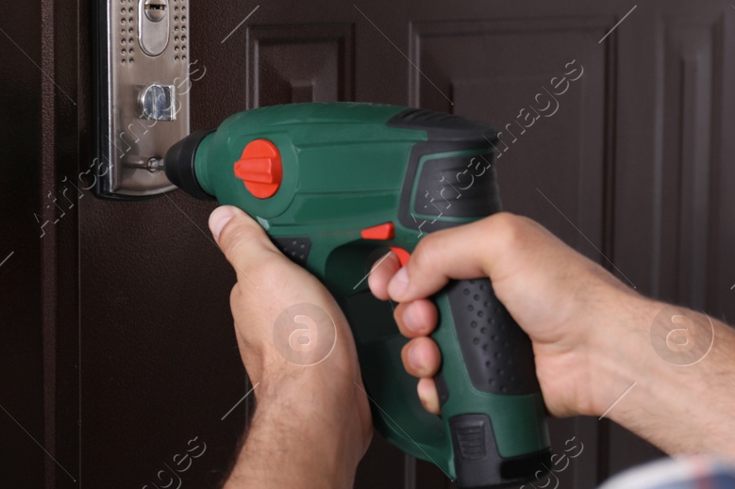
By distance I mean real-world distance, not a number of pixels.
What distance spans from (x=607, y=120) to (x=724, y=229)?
0.26 metres

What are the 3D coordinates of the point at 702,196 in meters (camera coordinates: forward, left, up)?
(1.53, -0.41, 0.06)

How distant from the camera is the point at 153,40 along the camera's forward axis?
1.04 meters

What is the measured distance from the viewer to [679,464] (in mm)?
498

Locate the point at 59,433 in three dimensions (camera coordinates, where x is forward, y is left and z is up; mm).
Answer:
(1094, 252, -155)

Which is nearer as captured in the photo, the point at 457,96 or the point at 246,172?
the point at 246,172

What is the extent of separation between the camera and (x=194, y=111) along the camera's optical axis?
109 cm

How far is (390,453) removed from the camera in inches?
51.8

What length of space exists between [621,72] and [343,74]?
39 cm

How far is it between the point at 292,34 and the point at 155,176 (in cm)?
18

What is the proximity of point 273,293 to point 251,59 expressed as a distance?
249 mm

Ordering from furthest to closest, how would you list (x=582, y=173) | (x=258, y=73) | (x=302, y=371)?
(x=582, y=173)
(x=258, y=73)
(x=302, y=371)

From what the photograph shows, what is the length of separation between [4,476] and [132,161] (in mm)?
271

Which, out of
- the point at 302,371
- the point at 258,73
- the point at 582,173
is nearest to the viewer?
the point at 302,371

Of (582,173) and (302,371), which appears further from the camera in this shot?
(582,173)

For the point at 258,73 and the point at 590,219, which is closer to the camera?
the point at 258,73

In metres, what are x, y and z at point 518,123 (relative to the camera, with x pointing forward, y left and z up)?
(1.34, -0.16, 0.13)

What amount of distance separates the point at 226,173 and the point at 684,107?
0.70 metres

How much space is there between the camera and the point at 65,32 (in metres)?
1.02

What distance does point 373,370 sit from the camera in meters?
1.03

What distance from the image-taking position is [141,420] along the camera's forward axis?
44.9 inches

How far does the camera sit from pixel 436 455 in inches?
40.0

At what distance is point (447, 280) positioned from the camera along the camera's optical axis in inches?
38.7
